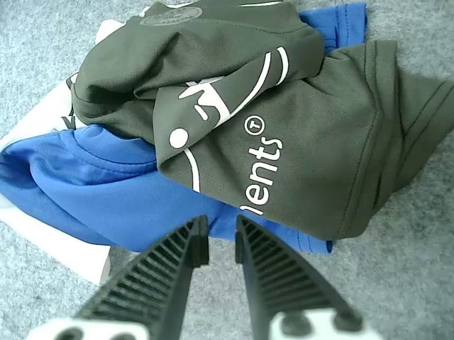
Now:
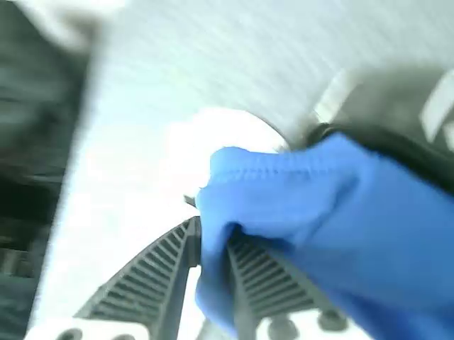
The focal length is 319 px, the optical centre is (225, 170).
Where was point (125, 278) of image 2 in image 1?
on the gripper
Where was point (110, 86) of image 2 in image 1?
out of view
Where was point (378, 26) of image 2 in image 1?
out of view
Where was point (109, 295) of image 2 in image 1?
on the gripper
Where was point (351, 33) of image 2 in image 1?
out of view
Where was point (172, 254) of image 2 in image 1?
on the gripper
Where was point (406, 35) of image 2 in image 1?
out of view
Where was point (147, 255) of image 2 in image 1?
on the gripper
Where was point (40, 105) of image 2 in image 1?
out of view
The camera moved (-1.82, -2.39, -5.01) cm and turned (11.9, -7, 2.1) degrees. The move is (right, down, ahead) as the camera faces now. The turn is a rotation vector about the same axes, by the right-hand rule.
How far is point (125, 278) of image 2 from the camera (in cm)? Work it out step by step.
In image 1: it moves with the camera, so can't triangulate
Estimated depth ≈ 9.4 cm
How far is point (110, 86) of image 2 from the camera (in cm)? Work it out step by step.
In image 1: out of view, so can't triangulate
Estimated depth ≈ 48.9 cm
